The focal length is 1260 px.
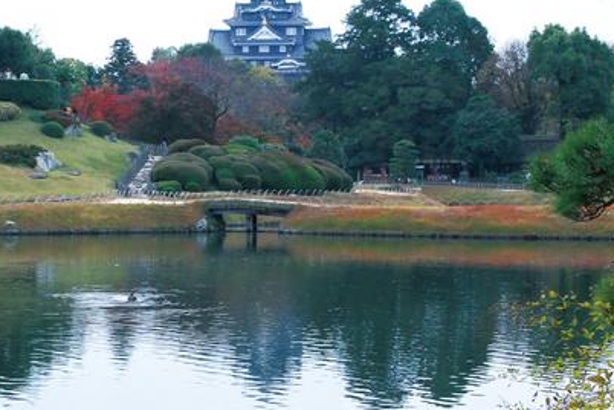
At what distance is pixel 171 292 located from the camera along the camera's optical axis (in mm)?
25318

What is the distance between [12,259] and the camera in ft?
102

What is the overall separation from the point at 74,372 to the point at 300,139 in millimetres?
40547

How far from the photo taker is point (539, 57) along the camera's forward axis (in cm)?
5071

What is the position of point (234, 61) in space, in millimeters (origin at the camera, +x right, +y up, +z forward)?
(-3900, 7679, 67262)

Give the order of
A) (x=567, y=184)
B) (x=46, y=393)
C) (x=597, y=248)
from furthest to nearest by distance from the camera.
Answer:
(x=597, y=248) > (x=46, y=393) > (x=567, y=184)

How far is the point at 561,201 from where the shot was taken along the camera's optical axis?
7.85m

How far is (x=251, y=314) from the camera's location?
2237 centimetres

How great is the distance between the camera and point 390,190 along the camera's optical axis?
159 feet

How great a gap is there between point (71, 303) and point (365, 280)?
295 inches

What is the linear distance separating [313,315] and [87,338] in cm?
461

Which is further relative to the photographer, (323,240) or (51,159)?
(51,159)

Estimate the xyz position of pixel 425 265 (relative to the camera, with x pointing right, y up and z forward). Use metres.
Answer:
(2.88, -1.47, 31.42)

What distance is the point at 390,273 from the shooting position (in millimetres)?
29521

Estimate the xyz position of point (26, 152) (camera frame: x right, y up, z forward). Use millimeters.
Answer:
(-10876, 2037, 48012)

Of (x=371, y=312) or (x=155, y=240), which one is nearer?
(x=371, y=312)

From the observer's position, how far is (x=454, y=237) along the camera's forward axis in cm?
3983

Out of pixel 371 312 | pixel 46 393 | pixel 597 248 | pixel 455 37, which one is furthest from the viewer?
pixel 455 37

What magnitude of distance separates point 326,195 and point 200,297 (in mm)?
20968

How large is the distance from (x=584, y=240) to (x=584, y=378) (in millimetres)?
35284

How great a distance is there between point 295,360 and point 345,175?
1218 inches

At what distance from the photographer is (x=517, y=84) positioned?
54577mm
